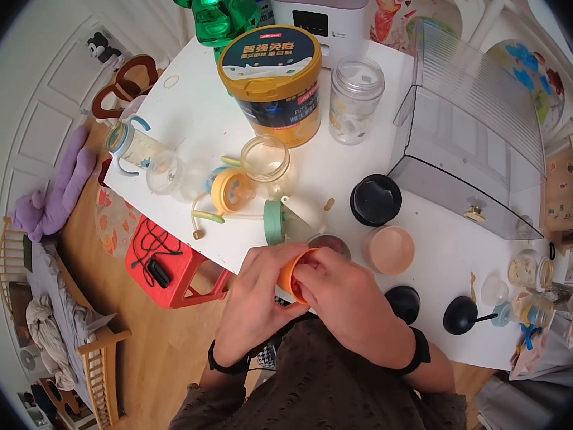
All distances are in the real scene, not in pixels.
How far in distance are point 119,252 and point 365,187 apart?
1623mm

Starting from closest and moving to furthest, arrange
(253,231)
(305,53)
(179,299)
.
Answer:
(305,53), (253,231), (179,299)

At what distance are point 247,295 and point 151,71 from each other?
1.255 meters

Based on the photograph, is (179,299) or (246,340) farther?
(179,299)

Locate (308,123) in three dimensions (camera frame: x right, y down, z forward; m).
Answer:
(0.034, -0.141, 0.315)

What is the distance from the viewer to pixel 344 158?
1.155ft

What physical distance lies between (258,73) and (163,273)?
0.671 meters

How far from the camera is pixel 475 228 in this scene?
0.964 ft

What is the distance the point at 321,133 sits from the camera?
0.359 metres

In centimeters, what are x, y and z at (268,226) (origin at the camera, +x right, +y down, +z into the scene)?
(-2.3, 1.5, 28.8)

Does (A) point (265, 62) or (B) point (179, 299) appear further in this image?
(B) point (179, 299)

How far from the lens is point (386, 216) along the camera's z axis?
0.316m

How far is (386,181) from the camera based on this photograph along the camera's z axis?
30.4 cm

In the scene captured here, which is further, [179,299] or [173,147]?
[179,299]

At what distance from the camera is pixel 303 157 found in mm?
359

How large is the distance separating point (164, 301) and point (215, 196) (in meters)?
0.571

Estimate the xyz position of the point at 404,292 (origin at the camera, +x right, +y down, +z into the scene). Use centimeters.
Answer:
(19.1, 12.5, 30.3)

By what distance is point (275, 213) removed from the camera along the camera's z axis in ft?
0.949

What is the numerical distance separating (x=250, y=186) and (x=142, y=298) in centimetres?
134.0

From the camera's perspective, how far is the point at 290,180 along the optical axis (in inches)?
14.13

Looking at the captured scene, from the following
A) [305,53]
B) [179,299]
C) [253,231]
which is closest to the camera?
[305,53]

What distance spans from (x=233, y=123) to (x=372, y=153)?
0.866 feet

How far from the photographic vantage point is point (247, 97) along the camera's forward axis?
0.719 ft
